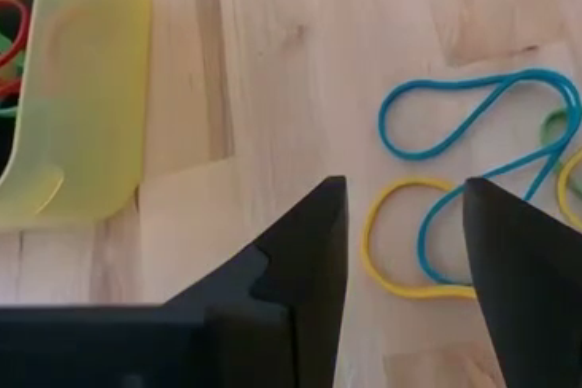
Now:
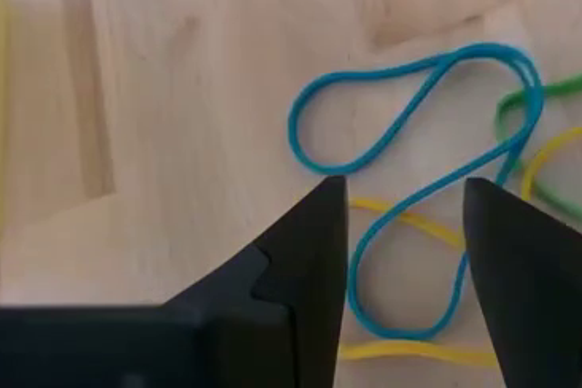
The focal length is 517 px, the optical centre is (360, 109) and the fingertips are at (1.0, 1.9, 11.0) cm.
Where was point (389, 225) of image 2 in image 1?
[453, 201]
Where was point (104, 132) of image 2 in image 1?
[227, 108]
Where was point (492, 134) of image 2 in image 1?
[538, 139]
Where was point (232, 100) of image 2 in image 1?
[333, 94]
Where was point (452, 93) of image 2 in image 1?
[510, 105]
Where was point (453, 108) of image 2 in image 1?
[510, 117]
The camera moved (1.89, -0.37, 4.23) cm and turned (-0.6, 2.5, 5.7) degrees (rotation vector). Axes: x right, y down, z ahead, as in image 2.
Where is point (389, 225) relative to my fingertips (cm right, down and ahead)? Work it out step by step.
Same point in image 1: (453, 201)
Lens distortion: small
Corrected for the turn = (453, 201) rotated by (0.6, -2.5, -5.7) degrees = (438, 186)
Shift in x = 438 − 389 = 49 px
Pixels from centre = 438 − 360 = 78 px
Depth = (focal length × move right − pixels from centre × move ahead) / shift = (517 × 1.89 − 78 × 4.23) / 49 = (977.13 − 329.94) / 49 = 647.19 / 49 = 13.2 cm
Right of the camera = (x − centre x) × depth / focal length = (389 − 360) × 13.2 / 517 = 0.7 cm
Down from the camera = (y − centre y) × depth / focal length = (225 − 109) × 13.2 / 517 = 3.0 cm
Offset = (right, down, depth) − fingertips = (0.7, 3.0, 13.2) − (1.0, 1.9, 11.0) = (-0.3, 1.1, 2.2) cm
Between the fingers? no
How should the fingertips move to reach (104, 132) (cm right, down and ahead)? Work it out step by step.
Same point in image 1: (227, 108)
Lens distortion: small
Corrected for the turn = (227, 108) rotated by (0.6, -2.5, -5.7) degrees = (203, 117)
Shift in x = 203 − 104 = 99 px
Pixels from centre = 203 − 360 = -157 px
Depth = (focal length × move right − pixels from centre × move ahead) / shift = (517 × 1.89 − (-157) × 4.23) / 99 = (977.13 − (-664.11)) / 99 = 1641.24 / 99 = 16.6 cm
Right of the camera = (x − centre x) × depth / focal length = (104 − 360) × 16.6 / 517 = -8.2 cm
Down from the camera = (y − centre y) × depth / focal length = (132 − 109) × 16.6 / 517 = 0.7 cm
Offset = (right, down, depth) − fingertips = (-8.2, 0.7, 16.6) − (1.0, 1.9, 11.0) = (-9.2, -1.2, 5.6) cm
Between the fingers? no
